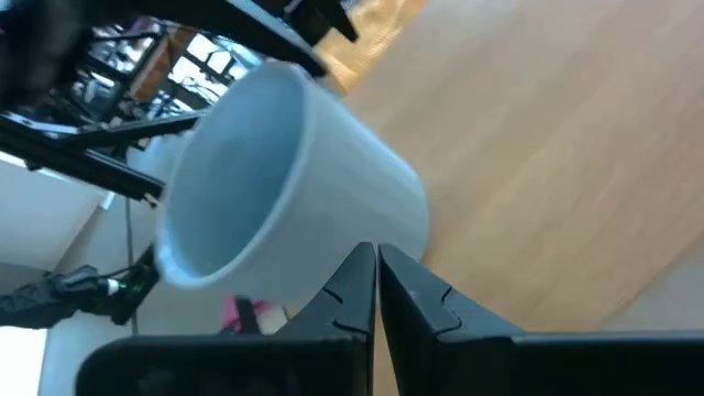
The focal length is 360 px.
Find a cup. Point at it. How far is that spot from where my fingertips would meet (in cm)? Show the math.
Where the fingertips would meet: at (385, 257), depth ≈ 10.9 cm
Cup: at (293, 188), depth ≈ 9.9 cm
Forward = object depth - fingertip depth = 9.9 - 10.9 = -1.0 cm
Right of the fingertips ≈ -2.6 cm
Down from the fingertips ≈ -2.1 cm
Total distance = √(forward² + right² + down²) = √((-1.0)² + (-2.6)² + (-2.1)²) = 3.5 cm
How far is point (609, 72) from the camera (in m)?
0.145
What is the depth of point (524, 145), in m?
0.156
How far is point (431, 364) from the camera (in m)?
0.065
